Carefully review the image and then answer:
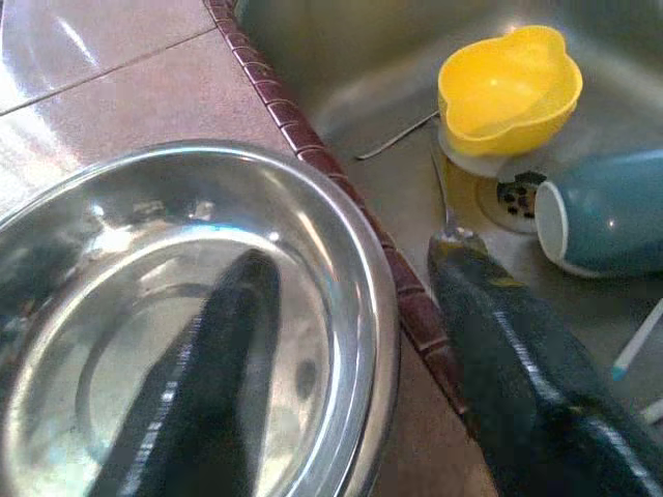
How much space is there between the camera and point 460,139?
31.0 cm

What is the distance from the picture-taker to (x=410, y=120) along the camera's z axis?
40.8 centimetres

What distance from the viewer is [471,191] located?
0.36 meters

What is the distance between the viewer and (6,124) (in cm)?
24.5

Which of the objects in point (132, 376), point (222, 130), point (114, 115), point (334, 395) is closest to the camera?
point (334, 395)

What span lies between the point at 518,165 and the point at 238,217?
27.0 centimetres

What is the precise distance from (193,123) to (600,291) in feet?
0.92

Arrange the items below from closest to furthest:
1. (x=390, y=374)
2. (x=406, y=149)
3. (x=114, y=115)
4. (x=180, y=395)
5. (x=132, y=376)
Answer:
1. (x=180, y=395)
2. (x=390, y=374)
3. (x=132, y=376)
4. (x=114, y=115)
5. (x=406, y=149)

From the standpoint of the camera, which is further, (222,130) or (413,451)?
(222,130)

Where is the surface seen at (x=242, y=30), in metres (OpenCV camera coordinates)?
(-0.056, -0.132, 0.258)

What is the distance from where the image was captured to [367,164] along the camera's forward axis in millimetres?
393

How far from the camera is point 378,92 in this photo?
1.371ft

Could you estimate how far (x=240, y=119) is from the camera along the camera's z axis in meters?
0.21

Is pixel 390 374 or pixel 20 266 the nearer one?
pixel 390 374

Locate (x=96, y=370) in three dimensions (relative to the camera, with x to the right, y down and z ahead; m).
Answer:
(-0.090, 0.048, 0.158)

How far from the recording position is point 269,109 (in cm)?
20.6

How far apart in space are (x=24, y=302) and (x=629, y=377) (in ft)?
1.04

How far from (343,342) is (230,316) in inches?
2.52

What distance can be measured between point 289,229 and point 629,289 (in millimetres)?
253

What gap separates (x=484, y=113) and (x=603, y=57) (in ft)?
0.42

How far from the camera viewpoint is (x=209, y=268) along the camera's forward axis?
0.549 ft

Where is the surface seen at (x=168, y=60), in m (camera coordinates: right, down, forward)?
(-0.098, -0.109, 0.249)

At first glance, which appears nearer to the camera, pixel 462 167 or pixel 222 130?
pixel 222 130
